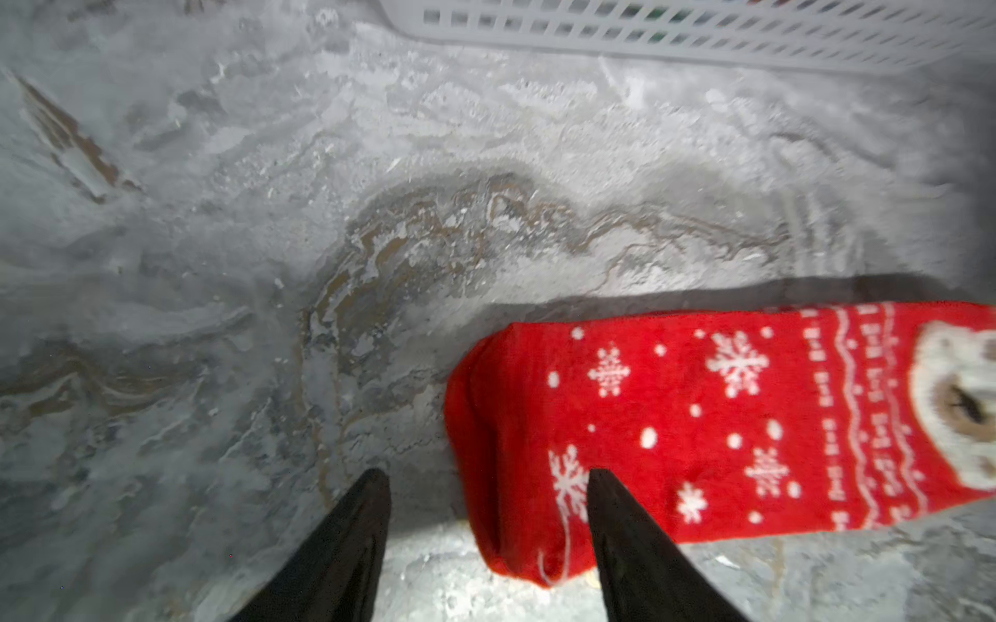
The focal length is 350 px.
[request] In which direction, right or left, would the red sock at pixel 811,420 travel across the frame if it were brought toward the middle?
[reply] left
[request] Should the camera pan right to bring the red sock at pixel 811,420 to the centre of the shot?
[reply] yes
